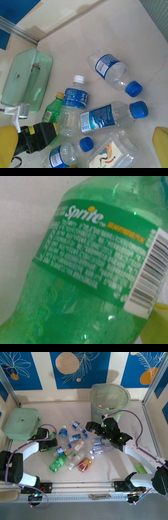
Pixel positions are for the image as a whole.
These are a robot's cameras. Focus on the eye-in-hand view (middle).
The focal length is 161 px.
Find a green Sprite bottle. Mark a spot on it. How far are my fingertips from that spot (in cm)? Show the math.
Where the fingertips would meet: at (63, 308), depth: about 9.4 cm
Green Sprite bottle: at (101, 273), depth: about 6.1 cm
Ahead = object depth - fingertip depth = 6.1 - 9.4 = -3.3 cm
Right of the fingertips: about 1.4 cm
Down from the fingertips: about -2.5 cm
Distance = sqrt(ahead^2 + right^2 + down^2) = sqrt((-3.3)^2 + 1.4^2 + (-2.5)^2) = 4.4 cm
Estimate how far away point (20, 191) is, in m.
0.108
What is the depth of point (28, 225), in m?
0.109
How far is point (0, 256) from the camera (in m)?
0.106
